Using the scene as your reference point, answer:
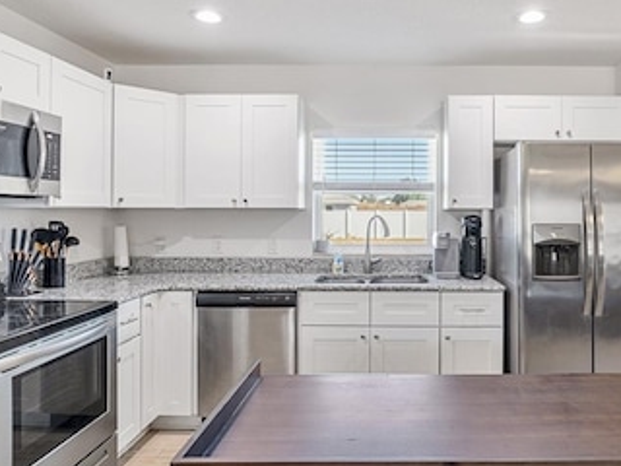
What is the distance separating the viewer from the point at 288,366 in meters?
3.61

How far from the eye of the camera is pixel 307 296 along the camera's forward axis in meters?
3.59

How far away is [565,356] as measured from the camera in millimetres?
3169

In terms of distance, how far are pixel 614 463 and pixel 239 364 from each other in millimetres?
2775

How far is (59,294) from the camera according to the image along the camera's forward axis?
326cm

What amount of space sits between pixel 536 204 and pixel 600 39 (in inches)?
47.4

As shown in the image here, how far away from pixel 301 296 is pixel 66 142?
1.57 meters

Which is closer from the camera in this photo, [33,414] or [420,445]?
[420,445]

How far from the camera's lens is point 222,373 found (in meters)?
3.67

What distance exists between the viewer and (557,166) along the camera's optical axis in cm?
315

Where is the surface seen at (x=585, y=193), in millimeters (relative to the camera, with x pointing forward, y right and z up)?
(3117, 1616, 234)

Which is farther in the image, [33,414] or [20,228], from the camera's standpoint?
[20,228]

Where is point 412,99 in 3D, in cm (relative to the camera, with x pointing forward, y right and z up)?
(417, 78, 101)

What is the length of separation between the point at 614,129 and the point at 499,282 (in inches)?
53.1

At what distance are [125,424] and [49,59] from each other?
1951mm

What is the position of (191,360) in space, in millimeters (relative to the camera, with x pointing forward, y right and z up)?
(3693, -711, -782)

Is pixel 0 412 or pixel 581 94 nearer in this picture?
pixel 0 412

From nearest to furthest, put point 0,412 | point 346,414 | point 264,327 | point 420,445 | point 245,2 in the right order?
point 420,445 → point 346,414 → point 0,412 → point 245,2 → point 264,327

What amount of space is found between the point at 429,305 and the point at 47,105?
2.38m

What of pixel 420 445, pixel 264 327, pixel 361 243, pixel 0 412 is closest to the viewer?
pixel 420 445

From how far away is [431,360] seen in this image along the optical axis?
347cm

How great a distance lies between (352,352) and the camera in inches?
140

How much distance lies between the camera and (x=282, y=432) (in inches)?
55.1
